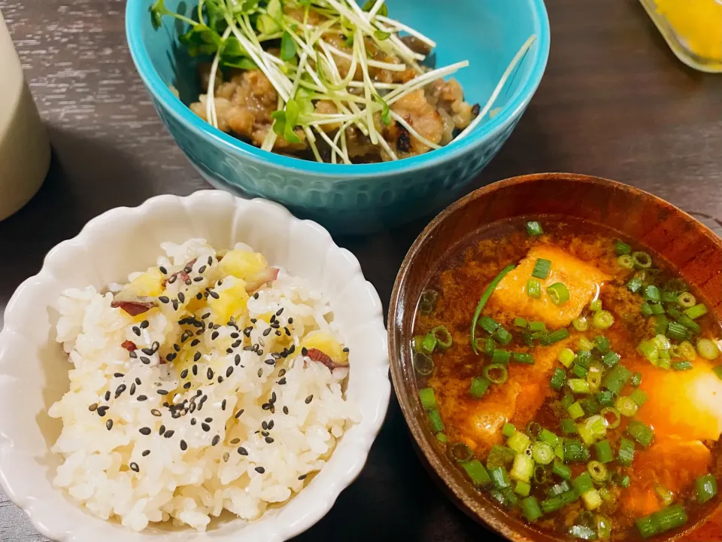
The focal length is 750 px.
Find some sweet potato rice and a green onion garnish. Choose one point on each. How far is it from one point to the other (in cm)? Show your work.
Sweet potato rice: at (198, 388), depth ≈ 20.6 cm
Green onion garnish: at (484, 302), depth ≈ 24.2 cm
Difference across the image ≈ 8.8 cm
Depth difference = 24.2 − 20.6 = 3.6 cm
Distance = √(difference across the image² + depth difference²) = √(8.8² + 3.6²) = 9.5 cm
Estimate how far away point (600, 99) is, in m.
0.31
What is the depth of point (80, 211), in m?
0.27
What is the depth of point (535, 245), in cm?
25.4
